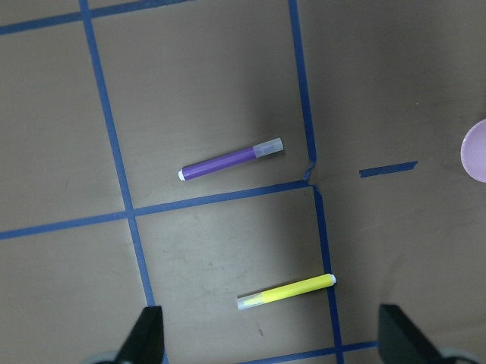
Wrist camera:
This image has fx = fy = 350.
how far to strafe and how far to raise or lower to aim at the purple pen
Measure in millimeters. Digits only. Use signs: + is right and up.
-10, 64
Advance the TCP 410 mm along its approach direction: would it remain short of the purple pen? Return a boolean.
False
